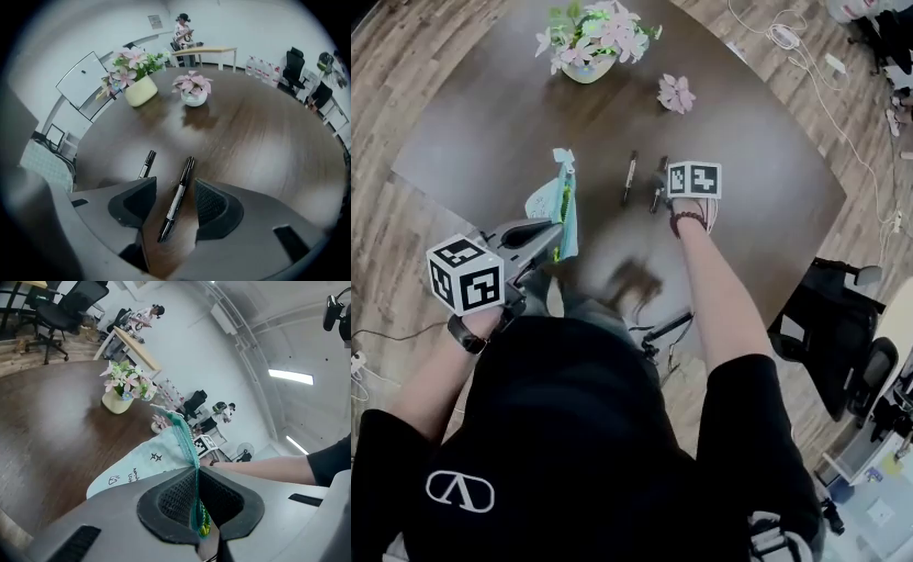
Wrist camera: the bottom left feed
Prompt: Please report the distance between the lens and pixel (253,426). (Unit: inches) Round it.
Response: 159 inches

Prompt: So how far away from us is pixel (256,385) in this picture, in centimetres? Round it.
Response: 289 centimetres

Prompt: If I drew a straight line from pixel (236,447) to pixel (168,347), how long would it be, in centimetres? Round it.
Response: 534 centimetres

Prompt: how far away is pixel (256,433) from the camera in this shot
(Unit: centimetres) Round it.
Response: 423 centimetres

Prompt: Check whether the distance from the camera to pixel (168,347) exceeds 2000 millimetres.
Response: yes

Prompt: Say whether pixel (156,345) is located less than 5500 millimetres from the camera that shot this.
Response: yes

